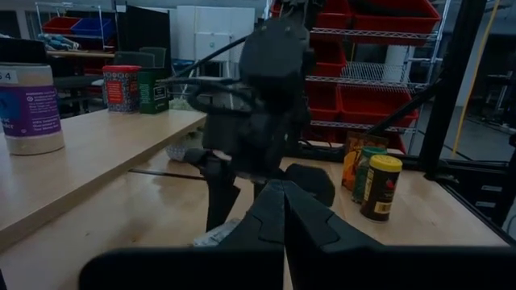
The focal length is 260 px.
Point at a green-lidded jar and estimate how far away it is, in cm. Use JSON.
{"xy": [369, 151], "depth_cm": 47.7}
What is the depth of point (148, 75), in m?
0.446
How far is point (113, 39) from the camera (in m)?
3.713
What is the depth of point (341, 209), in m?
0.484
